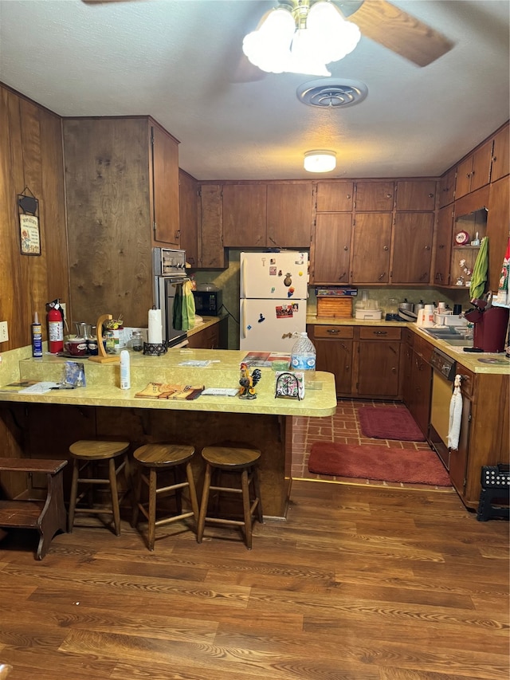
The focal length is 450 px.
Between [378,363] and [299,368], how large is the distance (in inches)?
110

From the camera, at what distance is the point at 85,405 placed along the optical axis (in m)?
2.63

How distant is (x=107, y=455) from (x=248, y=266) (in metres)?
3.04

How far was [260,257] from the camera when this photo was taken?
16.5 feet

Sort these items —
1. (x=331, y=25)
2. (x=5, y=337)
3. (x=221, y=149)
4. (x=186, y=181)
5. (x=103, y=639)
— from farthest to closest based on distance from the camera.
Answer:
(x=186, y=181) > (x=221, y=149) > (x=5, y=337) > (x=103, y=639) > (x=331, y=25)

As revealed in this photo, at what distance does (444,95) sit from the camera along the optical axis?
2582 mm

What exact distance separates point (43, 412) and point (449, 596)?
97.8 inches

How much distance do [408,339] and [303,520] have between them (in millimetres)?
2772

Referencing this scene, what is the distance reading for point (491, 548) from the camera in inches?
97.3

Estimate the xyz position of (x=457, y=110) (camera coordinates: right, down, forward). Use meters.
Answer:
(1.27, -1.44, 2.83)

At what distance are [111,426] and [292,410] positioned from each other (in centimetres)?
124

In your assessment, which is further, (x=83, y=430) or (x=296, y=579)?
(x=83, y=430)

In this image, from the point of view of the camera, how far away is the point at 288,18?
142 centimetres

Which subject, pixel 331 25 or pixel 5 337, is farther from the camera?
pixel 5 337

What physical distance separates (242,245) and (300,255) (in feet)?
2.68

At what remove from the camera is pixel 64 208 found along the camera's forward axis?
3111mm

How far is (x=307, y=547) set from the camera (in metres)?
2.46

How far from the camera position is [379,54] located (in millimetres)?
2066

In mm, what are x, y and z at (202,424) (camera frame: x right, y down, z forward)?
(-317, 513, 2730)

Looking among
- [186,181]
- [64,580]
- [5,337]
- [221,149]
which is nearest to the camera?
[64,580]

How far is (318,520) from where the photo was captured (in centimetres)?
271

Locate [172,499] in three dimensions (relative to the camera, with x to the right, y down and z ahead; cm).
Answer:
(-51, 99, 279)

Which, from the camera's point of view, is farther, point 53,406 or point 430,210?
point 430,210
